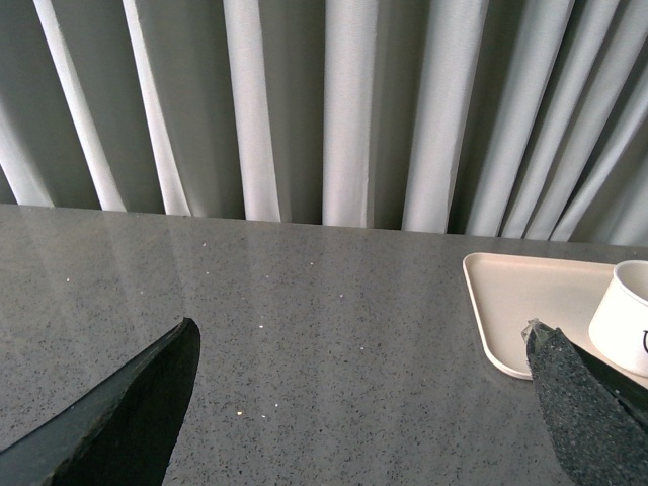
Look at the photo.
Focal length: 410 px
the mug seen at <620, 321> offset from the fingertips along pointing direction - 21.5 centimetres
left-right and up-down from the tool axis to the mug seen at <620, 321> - Right by 27.2 centimetres, then down by 17.9 centimetres
